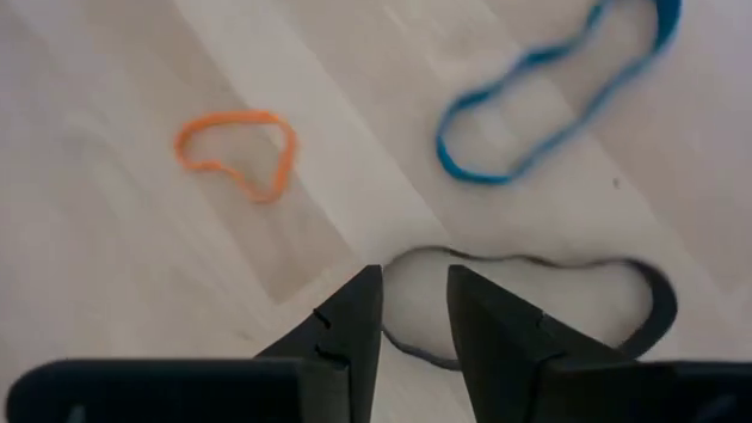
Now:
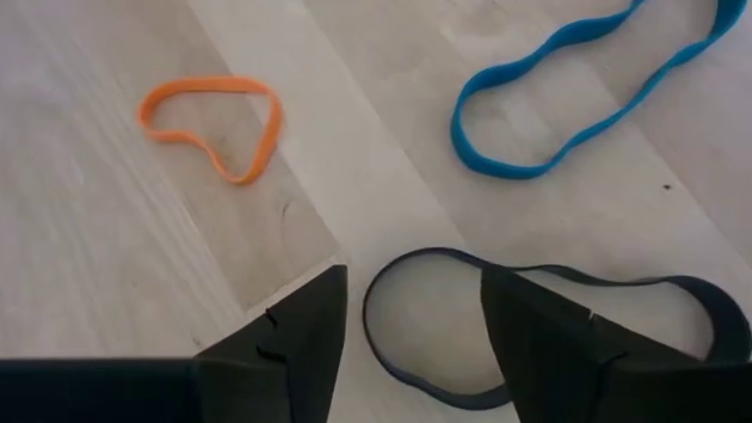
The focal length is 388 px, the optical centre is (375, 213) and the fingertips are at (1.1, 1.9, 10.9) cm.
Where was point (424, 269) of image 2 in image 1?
[419, 263]
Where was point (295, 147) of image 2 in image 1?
[308, 169]
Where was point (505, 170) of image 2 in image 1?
[483, 178]
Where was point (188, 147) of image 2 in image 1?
[218, 174]
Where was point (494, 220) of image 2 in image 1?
[476, 219]
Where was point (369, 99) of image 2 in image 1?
[367, 124]
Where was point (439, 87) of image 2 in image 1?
[424, 109]
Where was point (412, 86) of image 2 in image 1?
[402, 109]
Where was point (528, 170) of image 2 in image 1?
[501, 177]
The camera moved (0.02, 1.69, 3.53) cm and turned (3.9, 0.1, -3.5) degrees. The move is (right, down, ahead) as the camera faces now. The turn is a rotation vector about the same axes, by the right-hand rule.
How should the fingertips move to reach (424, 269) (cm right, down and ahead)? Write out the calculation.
In image 1: (419, 263)
Lens distortion: small
Without the rotation = (419, 263) rotated by (-3.9, -0.1, 3.5) degrees = (415, 293)
Shift in y = 293 - 269 = 24 px
Pixels from centre = 293 - 213 = 80 px
Depth = (focal length · move down - pixels from centre · move ahead) / shift = (388 · 1.69 - 80 · 3.53) / 24 = (655.72 - 282.4) / 24 = 373.32 / 24 = 15.6 cm
Right of the camera = (x - centre x) · depth / focal length = (424 - 375) · 15.6 / 388 = 2.0 cm
Down from the camera = (y - centre y) · depth / focal length = (269 - 213) · 15.6 / 388 = 2.3 cm
From the fingertips = (right, down, depth) - fingertips = (2.0, 2.3, 15.6) - (1.1, 1.9, 10.9) = (0.9, 0.4, 4.7) cm
Is that point where the fingertips would close? no
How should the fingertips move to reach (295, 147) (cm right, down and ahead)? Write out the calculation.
In image 1: (308, 169)
Lens distortion: small
Without the rotation = (308, 169) rotated by (-3.9, -0.1, 3.5) degrees = (310, 192)
Shift in y = 192 - 147 = 45 px
Pixels from centre = 192 - 213 = -21 px
Depth = (focal length · move down - pixels from centre · move ahead) / shift = (388 · 1.69 - (-21) · 3.53) / 45 = (655.72 - (-74.13)) / 45 = 729.85 / 45 = 16.2 cm
Right of the camera = (x - centre x) · depth / focal length = (295 - 375) · 16.2 / 388 = -3.3 cm
Down from the camera = (y - centre y) · depth / focal length = (147 - 213) · 16.2 / 388 = -2.8 cm
From the fingertips = (right, down, depth) - fingertips = (-3.3, -2.8, 16.2) - (1.1, 1.9, 10.9) = (-4.4, -4.7, 5.3) cm
Is that point where the fingertips would close? no
